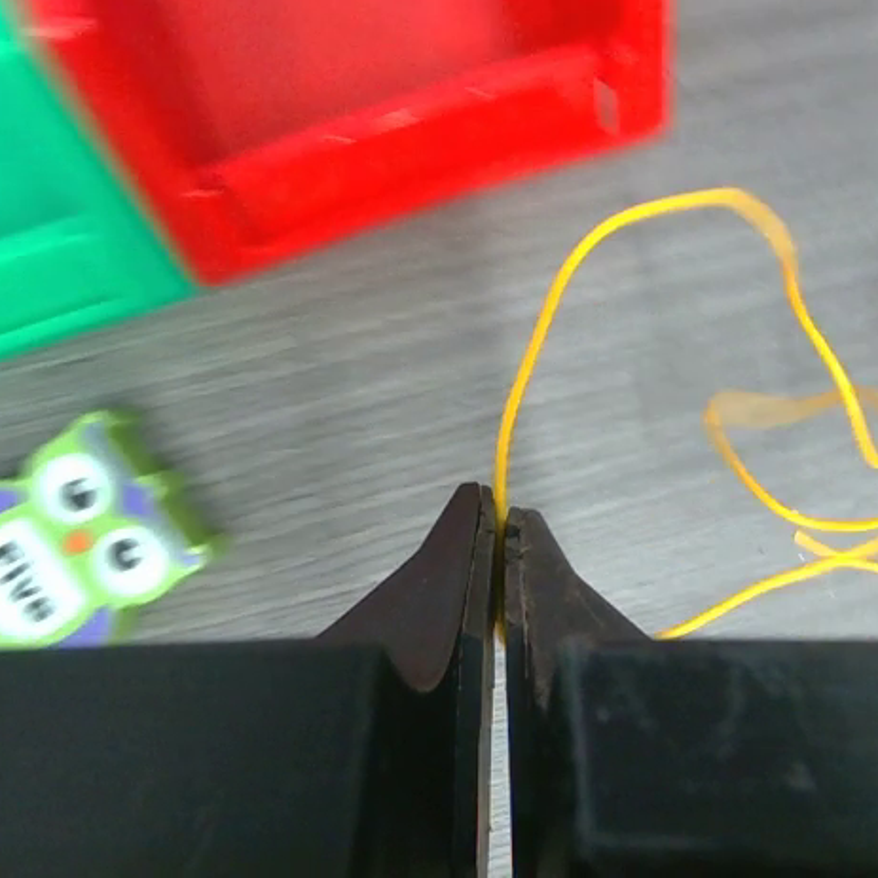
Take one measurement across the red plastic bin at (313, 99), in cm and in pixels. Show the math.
Real size: about 12.3 cm
Edges: (97, 126), (660, 126)
Size in pixels = 660 - 97 = 563 px
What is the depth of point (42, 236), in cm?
17.6
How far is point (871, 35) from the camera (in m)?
0.23
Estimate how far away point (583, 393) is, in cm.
23.0
